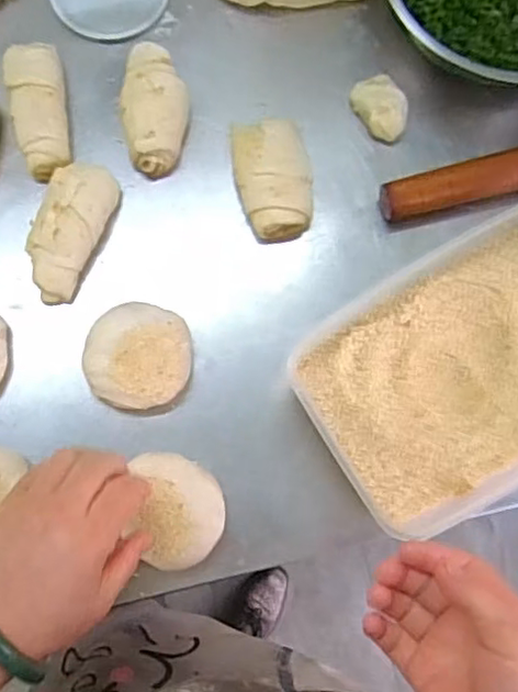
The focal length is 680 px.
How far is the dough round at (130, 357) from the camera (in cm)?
48.8
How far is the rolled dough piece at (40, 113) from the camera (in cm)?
51.8
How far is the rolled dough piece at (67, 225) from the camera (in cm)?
50.1
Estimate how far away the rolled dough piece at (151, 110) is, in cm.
51.9
